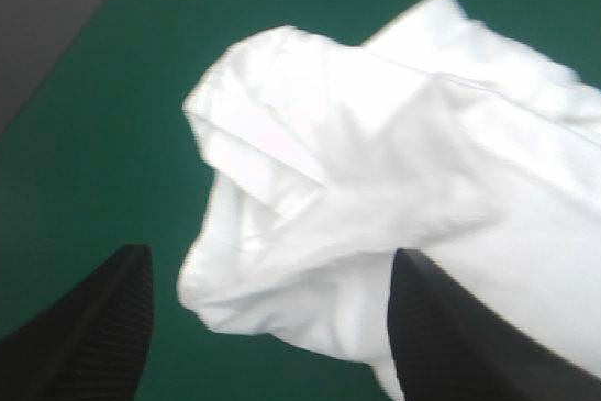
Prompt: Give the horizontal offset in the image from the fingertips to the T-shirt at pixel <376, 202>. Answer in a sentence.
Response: Seen from the wrist camera, the T-shirt at pixel <376, 202> is offset from the fingertips by 1.5 in to the right.

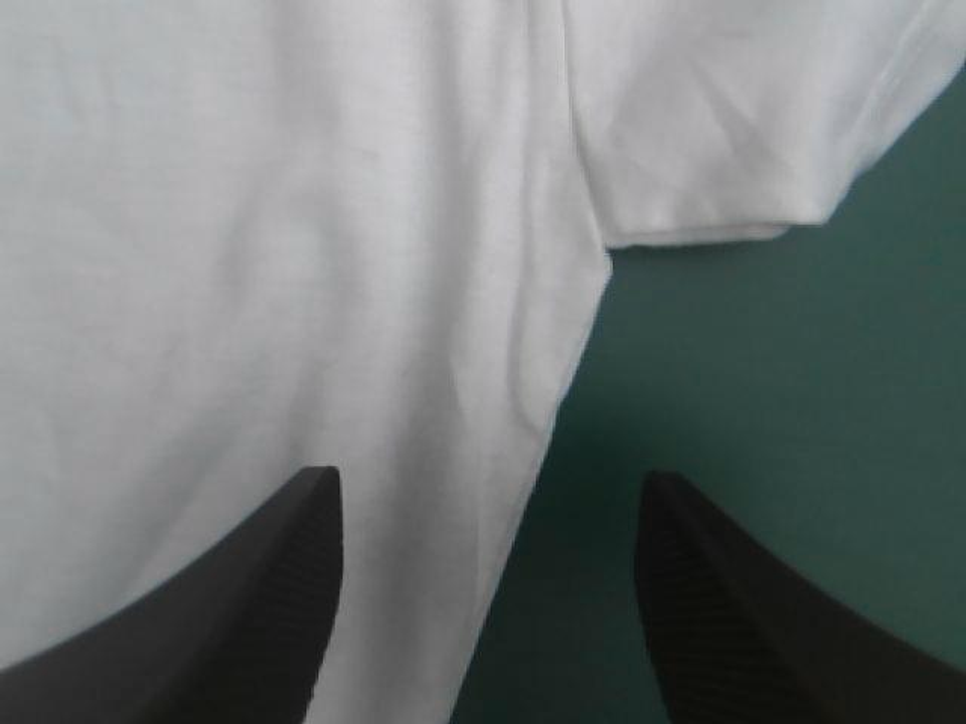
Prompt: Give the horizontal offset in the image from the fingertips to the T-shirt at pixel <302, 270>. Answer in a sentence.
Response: Seen from the wrist camera, the T-shirt at pixel <302, 270> is offset from the fingertips by 1.5 in to the left.

